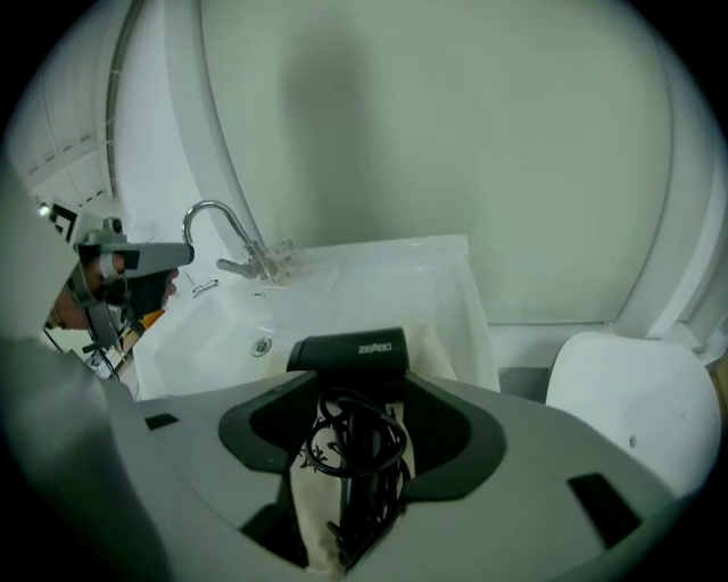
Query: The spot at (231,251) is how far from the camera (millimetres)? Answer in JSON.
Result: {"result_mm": 576}
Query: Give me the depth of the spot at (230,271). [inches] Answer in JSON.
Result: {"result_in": 14.2}
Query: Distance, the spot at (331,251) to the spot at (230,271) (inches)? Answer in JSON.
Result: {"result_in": 10.2}
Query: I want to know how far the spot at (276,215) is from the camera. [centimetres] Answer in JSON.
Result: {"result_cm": 57.4}
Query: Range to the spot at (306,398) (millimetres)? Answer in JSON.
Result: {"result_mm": 78}
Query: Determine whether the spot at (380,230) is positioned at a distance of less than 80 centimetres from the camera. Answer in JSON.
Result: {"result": true}
